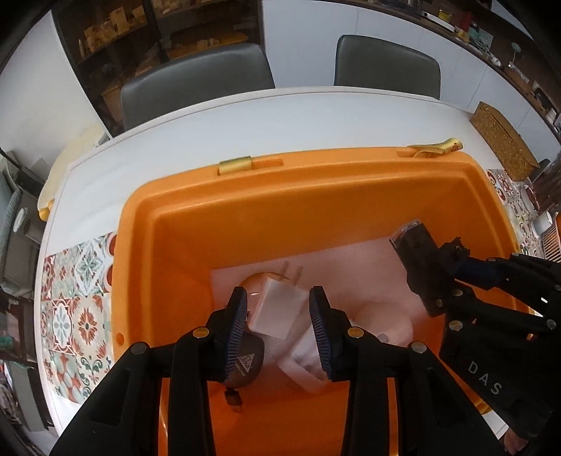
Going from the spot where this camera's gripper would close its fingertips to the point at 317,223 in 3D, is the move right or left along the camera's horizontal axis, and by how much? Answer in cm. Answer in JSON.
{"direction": "right", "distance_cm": 3.3}

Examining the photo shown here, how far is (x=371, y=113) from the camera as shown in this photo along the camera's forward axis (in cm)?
37.2

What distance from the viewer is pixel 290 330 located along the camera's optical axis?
0.181 m

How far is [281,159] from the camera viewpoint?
0.122m

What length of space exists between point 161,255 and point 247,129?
0.991ft

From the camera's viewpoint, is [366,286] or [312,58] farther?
[312,58]

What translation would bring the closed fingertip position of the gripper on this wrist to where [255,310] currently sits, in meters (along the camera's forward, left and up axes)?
(0.057, 0.021, -0.030)

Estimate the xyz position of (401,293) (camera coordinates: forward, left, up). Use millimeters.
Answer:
(215, -144, -63)

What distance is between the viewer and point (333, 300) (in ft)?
0.713

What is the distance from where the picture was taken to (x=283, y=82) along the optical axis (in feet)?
2.495

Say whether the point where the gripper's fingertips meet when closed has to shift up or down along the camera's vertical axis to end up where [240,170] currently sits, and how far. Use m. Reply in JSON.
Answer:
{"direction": "up", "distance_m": 0.075}

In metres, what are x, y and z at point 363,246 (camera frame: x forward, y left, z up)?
(0.237, -0.099, -0.009)

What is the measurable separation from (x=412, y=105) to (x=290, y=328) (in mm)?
588

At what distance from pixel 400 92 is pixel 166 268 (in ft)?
2.286

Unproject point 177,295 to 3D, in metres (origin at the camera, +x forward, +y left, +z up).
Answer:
(0.141, 0.073, -0.041)

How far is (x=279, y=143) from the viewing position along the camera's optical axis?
0.330 m

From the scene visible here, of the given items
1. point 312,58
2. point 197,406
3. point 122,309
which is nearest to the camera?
point 197,406

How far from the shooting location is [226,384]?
0.153m

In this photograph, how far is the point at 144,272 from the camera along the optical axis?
109 millimetres

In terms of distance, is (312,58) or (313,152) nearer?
(313,152)

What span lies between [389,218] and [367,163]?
0.089 meters

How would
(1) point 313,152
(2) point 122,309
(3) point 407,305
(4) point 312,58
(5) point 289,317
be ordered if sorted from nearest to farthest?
(2) point 122,309
(1) point 313,152
(5) point 289,317
(3) point 407,305
(4) point 312,58

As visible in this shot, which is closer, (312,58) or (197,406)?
(197,406)

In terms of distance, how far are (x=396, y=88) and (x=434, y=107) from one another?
0.130m

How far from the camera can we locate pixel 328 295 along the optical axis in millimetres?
220

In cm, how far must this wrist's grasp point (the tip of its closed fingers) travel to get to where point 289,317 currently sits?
6.7
